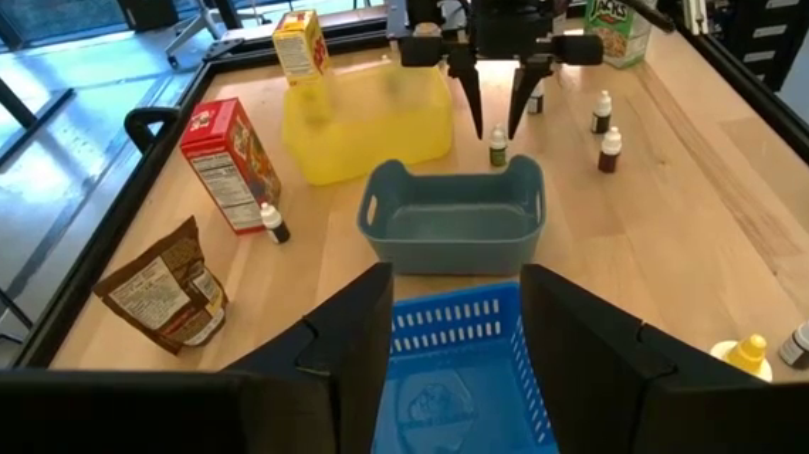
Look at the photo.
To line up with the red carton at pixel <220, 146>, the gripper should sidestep left.
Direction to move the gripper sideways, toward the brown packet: left.
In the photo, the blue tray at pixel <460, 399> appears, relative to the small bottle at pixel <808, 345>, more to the left.
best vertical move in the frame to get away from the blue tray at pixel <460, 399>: up
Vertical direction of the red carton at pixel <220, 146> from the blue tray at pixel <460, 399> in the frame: up
